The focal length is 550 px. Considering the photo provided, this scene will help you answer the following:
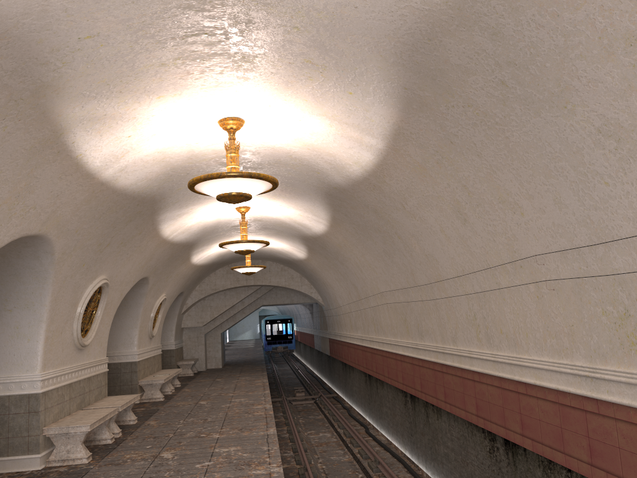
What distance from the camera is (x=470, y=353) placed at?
6.95 metres

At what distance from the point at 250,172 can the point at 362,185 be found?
2206 mm

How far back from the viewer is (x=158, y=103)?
540cm

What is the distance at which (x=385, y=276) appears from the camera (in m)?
10.2

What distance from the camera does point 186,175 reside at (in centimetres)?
797

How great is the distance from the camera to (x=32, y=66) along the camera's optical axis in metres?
3.94

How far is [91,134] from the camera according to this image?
17.6 ft

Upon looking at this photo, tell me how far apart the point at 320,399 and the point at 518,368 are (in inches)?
538

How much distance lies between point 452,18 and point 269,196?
677 centimetres

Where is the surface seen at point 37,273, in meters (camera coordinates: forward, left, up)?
(7.10, 3.62, -0.44)

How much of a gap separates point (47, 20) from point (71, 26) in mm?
186

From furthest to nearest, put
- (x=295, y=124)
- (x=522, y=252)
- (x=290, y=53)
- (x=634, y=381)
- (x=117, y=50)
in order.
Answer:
(x=295, y=124) > (x=522, y=252) > (x=290, y=53) > (x=117, y=50) > (x=634, y=381)

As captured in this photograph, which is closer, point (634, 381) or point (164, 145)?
point (634, 381)

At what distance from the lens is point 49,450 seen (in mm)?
7516

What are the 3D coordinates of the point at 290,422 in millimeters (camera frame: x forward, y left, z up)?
(14385, 722, -4793)

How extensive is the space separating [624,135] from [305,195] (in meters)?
6.42

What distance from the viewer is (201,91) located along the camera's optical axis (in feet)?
17.7

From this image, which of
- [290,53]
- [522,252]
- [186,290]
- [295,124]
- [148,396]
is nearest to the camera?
[290,53]

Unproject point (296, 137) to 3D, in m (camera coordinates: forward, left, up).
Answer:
(6.73, 0.27, 1.23)

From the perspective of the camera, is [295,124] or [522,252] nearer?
[522,252]

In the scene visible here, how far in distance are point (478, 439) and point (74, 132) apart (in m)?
5.98

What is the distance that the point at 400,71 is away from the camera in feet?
14.5

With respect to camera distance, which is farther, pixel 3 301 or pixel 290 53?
pixel 3 301
